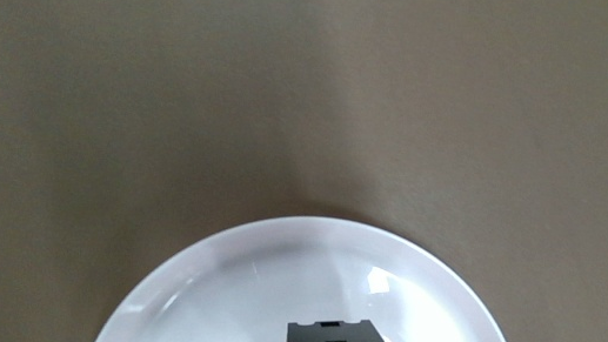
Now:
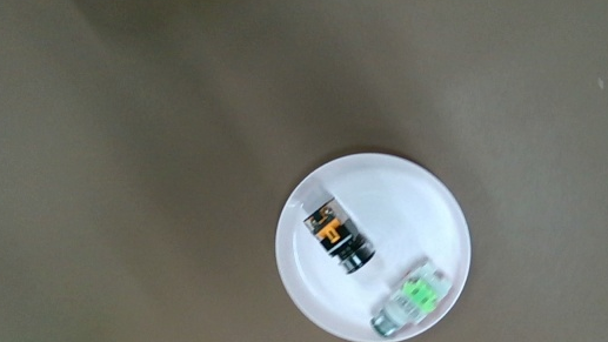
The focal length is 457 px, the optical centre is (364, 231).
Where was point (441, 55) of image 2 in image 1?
[548, 82]
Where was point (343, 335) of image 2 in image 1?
out of view
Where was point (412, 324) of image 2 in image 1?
out of view
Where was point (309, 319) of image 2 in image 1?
out of view
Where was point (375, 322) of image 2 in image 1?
out of view
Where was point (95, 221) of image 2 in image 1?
out of view
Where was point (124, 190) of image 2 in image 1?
out of view
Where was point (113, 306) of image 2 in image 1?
out of view
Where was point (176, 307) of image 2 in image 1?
out of view
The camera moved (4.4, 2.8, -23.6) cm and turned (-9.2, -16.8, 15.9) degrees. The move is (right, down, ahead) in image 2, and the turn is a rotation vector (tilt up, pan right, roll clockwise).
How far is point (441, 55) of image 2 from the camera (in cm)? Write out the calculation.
In image 1: (548, 82)
Lens distortion: small
With the camera's turn undone = (548, 82) rotated by (9.2, 16.8, -15.9) degrees = (677, -121)
Disparity in x = 677 - 441 = 236 px
Pixels from centre = 677 - 364 = 313 px
Depth = (focal length * move right - pixels from centre * move ahead) / disparity = (457 * 4.4 - 313 * (-23.6)) / 236 = (2010.8 - (-7386.8)) / 236 = 9397.6 / 236 = 39.8 cm
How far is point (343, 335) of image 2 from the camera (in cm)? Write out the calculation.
In image 1: out of view, so can't triangulate
Depth by eye: about 45.1 cm
